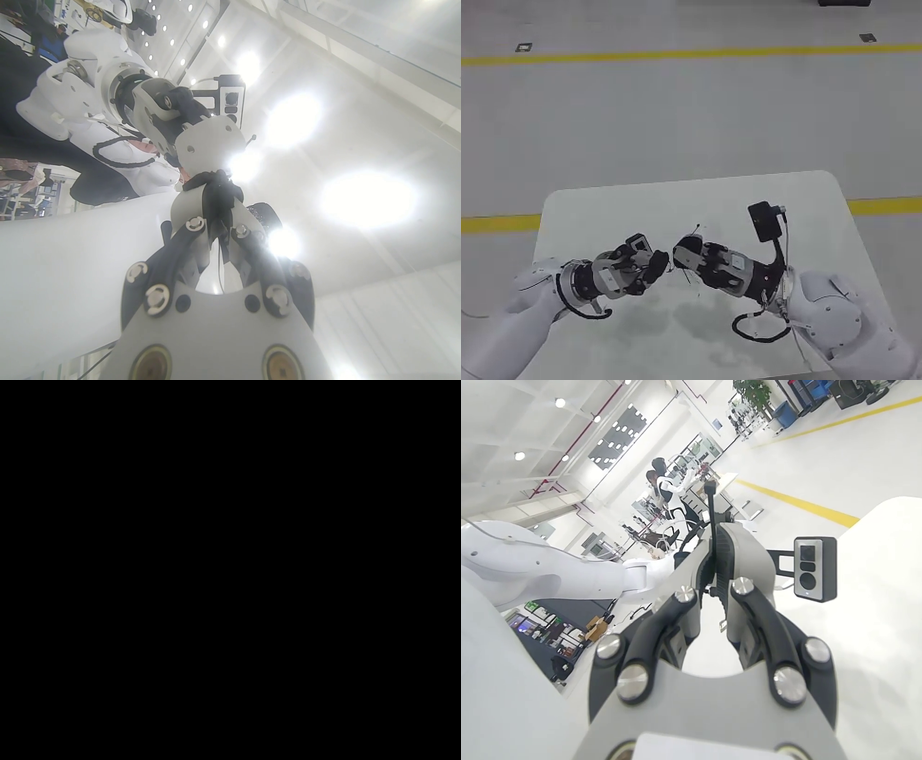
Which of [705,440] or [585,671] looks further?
[705,440]

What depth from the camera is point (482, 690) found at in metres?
0.213

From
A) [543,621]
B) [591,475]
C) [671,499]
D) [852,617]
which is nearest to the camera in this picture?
[852,617]

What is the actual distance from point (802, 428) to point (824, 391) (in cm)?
91.8

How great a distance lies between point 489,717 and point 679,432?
7300 millimetres

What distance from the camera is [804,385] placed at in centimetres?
344.1

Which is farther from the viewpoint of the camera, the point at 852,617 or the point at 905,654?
the point at 852,617

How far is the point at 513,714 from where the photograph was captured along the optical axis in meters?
0.228

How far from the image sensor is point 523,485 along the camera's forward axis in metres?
5.630

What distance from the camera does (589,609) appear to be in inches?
183.65

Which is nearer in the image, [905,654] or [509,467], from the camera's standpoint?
[905,654]

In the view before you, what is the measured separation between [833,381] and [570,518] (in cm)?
703.3

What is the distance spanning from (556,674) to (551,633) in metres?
0.703

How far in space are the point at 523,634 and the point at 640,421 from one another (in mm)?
6024

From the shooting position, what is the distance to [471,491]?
4.702 meters

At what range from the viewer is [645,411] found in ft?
18.950

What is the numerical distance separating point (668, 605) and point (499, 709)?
22.5cm

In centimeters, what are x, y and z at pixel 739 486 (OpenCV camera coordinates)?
(106.4, -184.6, 420.8)

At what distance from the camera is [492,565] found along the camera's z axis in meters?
0.326

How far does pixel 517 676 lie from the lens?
0.246 meters

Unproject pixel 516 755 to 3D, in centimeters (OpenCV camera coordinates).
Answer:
(-14.3, 15.1, 21.7)

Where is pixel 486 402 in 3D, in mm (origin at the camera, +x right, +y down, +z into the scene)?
(-3672, -3041, 3659)

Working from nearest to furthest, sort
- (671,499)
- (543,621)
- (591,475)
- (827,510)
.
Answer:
(827,510), (671,499), (543,621), (591,475)
